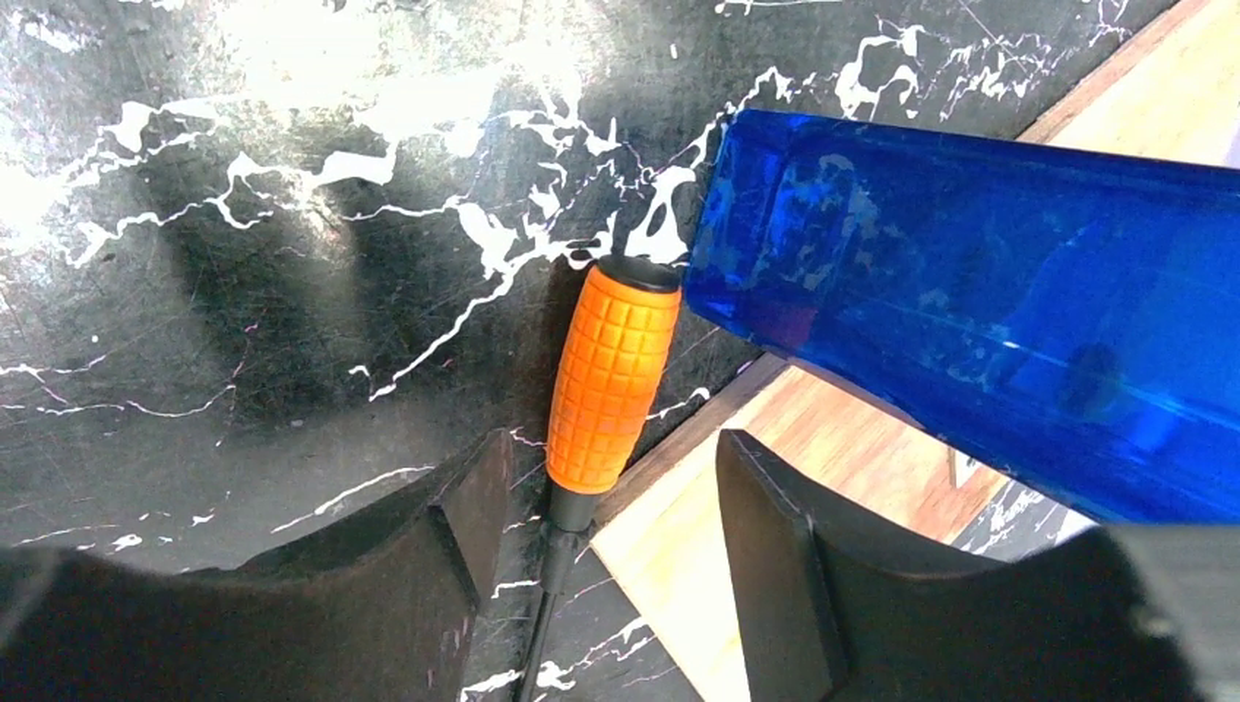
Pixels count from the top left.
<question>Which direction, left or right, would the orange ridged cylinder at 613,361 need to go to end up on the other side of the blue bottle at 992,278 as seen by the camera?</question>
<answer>right</answer>
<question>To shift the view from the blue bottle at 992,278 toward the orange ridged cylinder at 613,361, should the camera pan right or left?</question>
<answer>left</answer>
